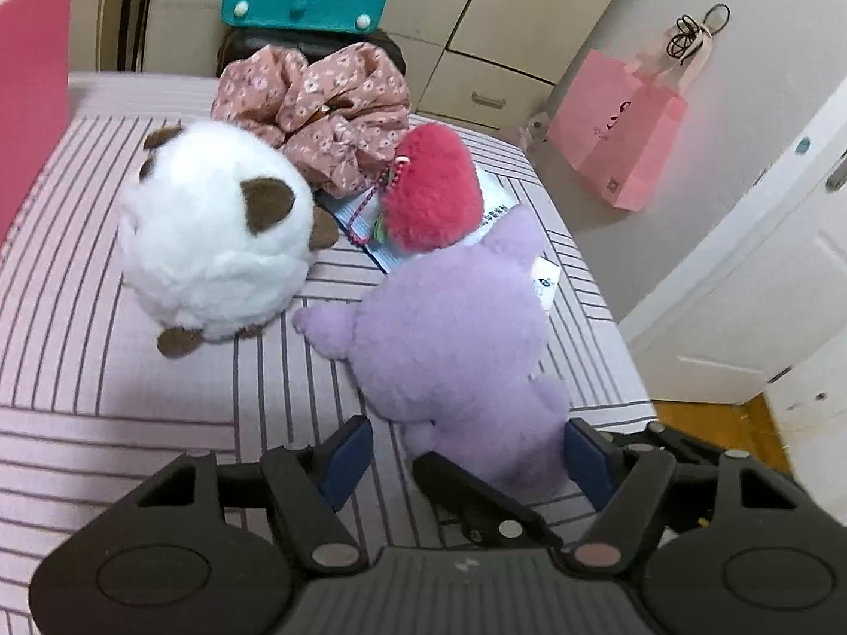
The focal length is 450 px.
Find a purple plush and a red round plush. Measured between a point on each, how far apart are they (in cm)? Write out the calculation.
Purple plush: pixel (444, 348), depth ≈ 15.2 cm
Red round plush: pixel (433, 205), depth ≈ 19.1 cm
Difference in the image plane ≈ 6.0 cm
Depth difference = 19.1 − 15.2 = 3.9 cm
Straight-line distance = √(difference in the image plane² + depth difference²) = √(6.0² + 3.9²) = 7.2 cm
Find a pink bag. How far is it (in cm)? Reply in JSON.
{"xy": [619, 116], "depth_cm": 79.2}
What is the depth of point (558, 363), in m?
0.229
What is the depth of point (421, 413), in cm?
15.7
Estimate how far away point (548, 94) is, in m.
1.083
